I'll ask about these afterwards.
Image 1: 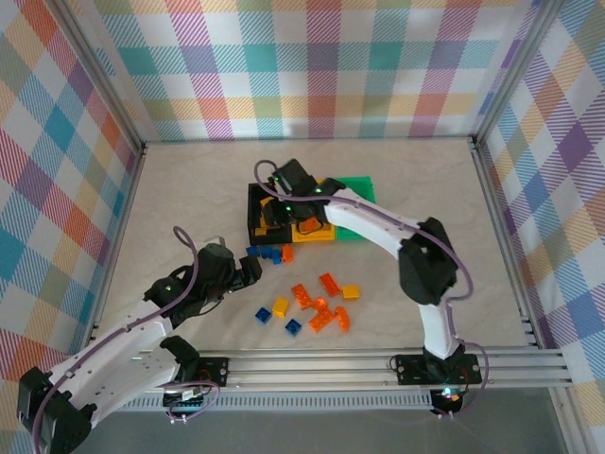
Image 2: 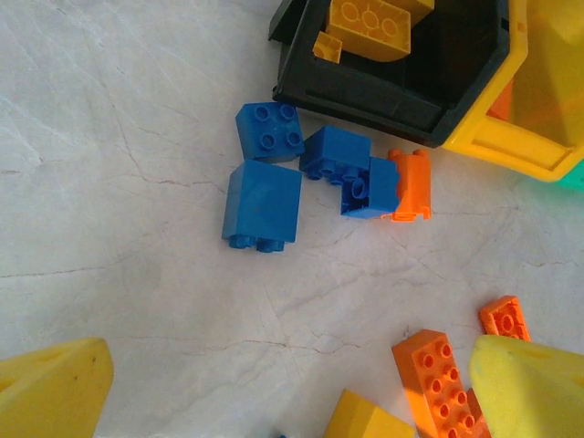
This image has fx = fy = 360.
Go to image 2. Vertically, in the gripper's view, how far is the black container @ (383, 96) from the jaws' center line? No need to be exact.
Up by 46 millimetres
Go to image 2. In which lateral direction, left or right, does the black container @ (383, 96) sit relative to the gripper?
Right
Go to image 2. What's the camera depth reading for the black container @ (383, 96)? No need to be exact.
205 millimetres
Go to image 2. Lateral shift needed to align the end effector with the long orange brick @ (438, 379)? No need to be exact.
Right by 94 millimetres
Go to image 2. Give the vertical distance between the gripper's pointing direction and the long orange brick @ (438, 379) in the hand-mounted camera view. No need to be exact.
Down by 113 millimetres
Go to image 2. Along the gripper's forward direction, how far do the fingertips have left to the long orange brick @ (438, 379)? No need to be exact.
87 millimetres
